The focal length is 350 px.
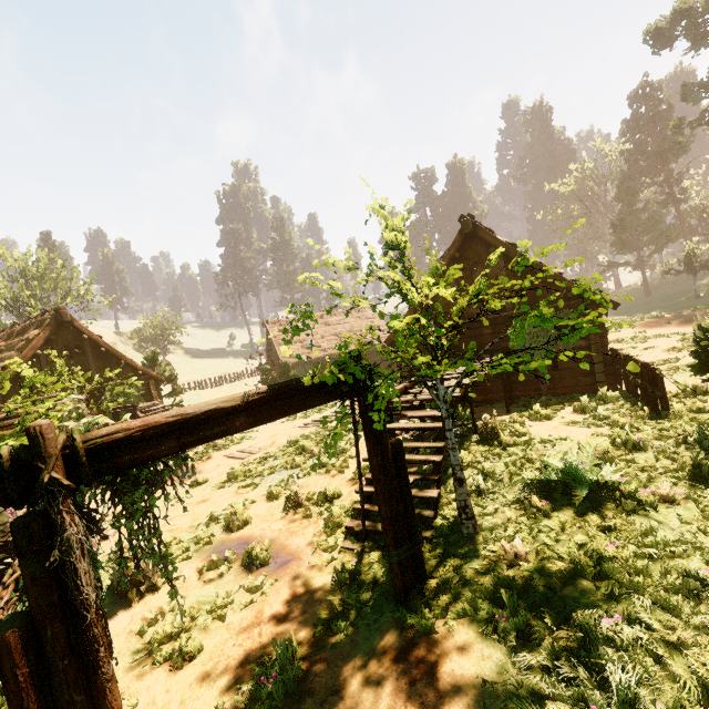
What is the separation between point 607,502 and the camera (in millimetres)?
5719

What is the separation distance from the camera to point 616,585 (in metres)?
4.26

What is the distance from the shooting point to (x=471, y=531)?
19.1 feet

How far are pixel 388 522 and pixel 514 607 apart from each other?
67.8 inches

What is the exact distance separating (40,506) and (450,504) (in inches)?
244

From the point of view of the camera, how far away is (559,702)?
3.27 meters

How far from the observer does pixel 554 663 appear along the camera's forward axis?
141 inches

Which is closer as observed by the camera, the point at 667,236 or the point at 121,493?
the point at 121,493

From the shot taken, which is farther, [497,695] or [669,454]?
[669,454]

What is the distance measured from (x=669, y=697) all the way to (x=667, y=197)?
181 ft

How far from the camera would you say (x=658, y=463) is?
652 cm

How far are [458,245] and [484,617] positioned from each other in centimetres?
1364

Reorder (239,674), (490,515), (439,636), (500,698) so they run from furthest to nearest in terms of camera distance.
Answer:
(490,515), (239,674), (439,636), (500,698)

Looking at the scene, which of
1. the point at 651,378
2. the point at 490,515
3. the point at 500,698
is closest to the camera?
the point at 500,698

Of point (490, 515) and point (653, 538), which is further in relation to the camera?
point (490, 515)

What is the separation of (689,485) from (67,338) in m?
24.5

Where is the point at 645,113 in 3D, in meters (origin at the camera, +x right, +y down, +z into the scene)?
(36.97, -30.63, 45.06)

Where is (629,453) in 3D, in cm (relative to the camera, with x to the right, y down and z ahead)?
(549, 198, 707)

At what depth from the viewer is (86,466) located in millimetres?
3012

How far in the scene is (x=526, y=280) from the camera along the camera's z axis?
534 cm

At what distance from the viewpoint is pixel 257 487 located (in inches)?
414

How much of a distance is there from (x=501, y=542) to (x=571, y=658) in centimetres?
168

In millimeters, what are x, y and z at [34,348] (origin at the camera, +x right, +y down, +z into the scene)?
(-15312, -292, 16984)
